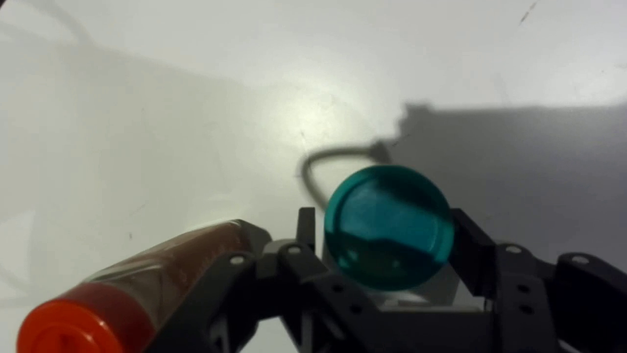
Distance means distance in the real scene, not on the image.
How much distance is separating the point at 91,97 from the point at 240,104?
10.0cm

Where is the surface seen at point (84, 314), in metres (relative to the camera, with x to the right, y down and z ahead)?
(-0.072, 0.042, 0.112)

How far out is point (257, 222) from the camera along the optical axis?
0.211 meters

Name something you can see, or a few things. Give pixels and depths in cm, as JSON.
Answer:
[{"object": "tub", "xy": [390, 228], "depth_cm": 14.3}, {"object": "jar", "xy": [142, 287], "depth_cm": 13.1}]

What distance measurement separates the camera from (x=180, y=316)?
0.090 metres

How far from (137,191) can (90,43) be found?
95 millimetres

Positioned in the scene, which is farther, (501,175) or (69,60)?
(69,60)

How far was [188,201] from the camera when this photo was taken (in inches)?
8.63

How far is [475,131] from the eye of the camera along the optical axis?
0.592ft

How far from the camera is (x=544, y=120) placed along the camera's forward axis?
17.3 cm

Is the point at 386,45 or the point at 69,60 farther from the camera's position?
the point at 69,60

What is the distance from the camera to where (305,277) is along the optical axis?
0.104 metres

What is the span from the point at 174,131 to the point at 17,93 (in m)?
0.117

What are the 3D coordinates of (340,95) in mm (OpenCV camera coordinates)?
(14, -45, 192)

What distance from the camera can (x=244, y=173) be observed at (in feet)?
0.686

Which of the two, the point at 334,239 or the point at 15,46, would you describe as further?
the point at 15,46

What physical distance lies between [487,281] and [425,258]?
0.023m

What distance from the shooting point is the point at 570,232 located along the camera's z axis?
177mm
